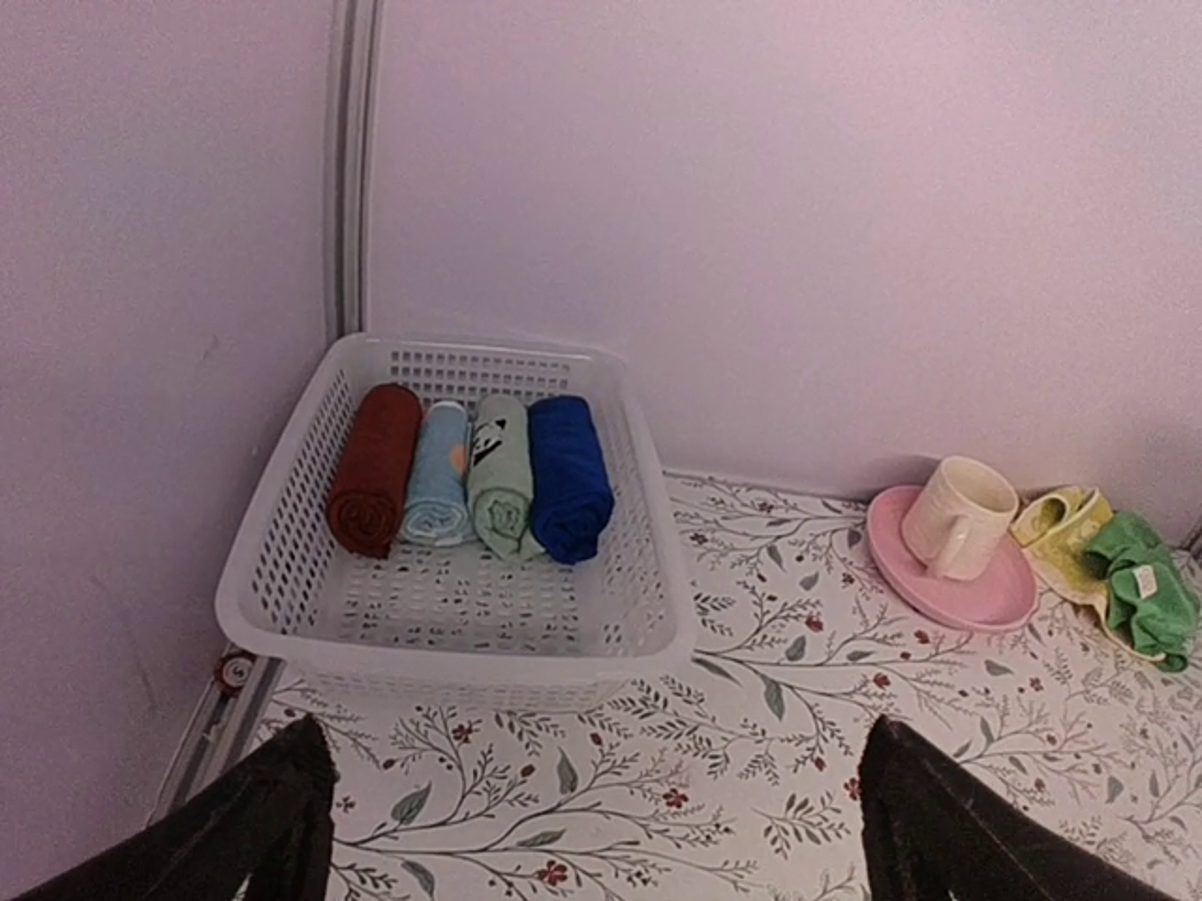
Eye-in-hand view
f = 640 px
I need the width of the green towel at (498, 477).
[A] 2.9 cm [B] 4.7 cm [C] 1.1 cm [D] 1.7 cm
[B] 4.7 cm
How far away from the viewer does the green towel at (498, 477) sit?
[A] 47.1 cm [B] 91.4 cm
[A] 47.1 cm
Which one is farther, camera-wise: the white basket or the pink saucer?
[A] the pink saucer [B] the white basket
[A] the pink saucer
